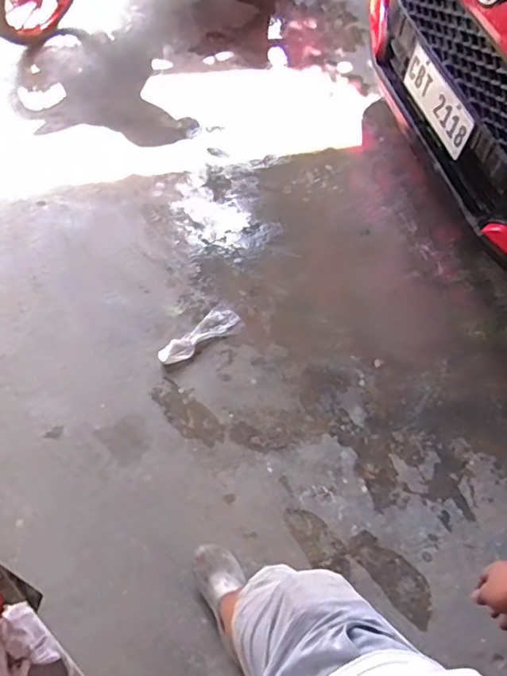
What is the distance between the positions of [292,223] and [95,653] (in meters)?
1.585

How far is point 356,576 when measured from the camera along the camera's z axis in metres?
1.434

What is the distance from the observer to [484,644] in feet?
4.479

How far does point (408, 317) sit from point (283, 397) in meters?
0.590

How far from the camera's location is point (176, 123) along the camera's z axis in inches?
91.22

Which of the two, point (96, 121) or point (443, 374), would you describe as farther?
point (96, 121)

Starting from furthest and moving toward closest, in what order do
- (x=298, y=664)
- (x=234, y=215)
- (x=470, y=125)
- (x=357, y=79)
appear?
(x=357, y=79) → (x=234, y=215) → (x=470, y=125) → (x=298, y=664)

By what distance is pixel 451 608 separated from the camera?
141.6 cm

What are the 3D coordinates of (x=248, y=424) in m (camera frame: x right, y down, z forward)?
(-0.016, 0.260, 1.620)

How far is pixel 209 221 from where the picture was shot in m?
2.034

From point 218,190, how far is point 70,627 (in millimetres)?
1598

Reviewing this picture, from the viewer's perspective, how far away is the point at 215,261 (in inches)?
76.45

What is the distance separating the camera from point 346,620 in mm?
623

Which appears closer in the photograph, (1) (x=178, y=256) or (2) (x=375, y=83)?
(1) (x=178, y=256)

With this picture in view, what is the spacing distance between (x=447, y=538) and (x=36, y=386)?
50.16 inches

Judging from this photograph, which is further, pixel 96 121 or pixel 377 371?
pixel 96 121

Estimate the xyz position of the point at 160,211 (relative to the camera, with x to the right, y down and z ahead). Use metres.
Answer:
(-0.360, -0.489, 2.074)

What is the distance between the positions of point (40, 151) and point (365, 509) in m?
1.834

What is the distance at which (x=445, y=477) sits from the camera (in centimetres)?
161.1

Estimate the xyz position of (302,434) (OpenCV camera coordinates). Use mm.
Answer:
(148, 292, 1627)

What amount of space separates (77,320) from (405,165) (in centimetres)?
151.7

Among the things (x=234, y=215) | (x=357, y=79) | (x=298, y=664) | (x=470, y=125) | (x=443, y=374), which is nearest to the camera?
(x=298, y=664)

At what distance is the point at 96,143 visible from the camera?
2.234 metres
